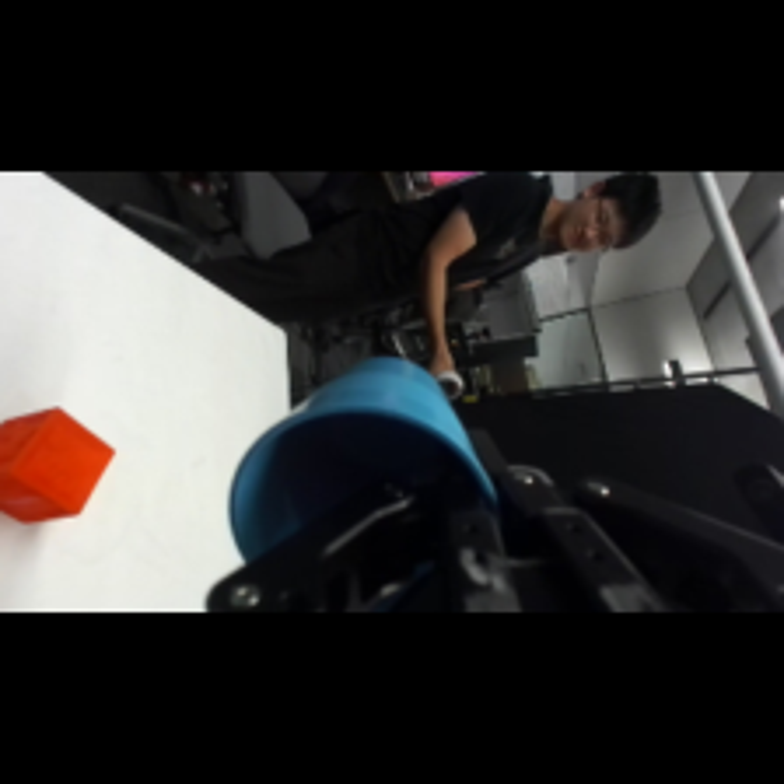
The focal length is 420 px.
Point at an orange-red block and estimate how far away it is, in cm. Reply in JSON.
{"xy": [50, 463], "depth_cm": 28.1}
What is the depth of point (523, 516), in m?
0.104
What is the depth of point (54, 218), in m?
0.371
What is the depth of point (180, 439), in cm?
45.4
